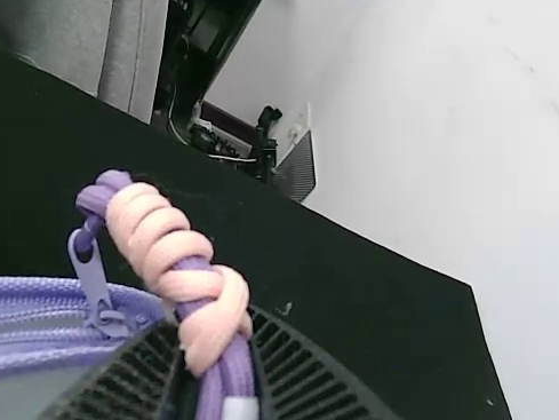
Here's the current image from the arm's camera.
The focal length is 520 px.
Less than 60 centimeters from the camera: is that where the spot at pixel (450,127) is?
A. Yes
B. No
B
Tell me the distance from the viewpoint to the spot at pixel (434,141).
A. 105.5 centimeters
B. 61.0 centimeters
A
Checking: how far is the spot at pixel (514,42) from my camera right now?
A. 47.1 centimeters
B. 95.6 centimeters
B
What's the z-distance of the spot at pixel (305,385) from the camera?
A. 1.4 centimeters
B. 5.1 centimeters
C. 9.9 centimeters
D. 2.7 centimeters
C
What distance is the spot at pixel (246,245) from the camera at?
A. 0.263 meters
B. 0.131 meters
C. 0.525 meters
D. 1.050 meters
C
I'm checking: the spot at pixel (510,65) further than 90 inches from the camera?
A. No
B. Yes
A
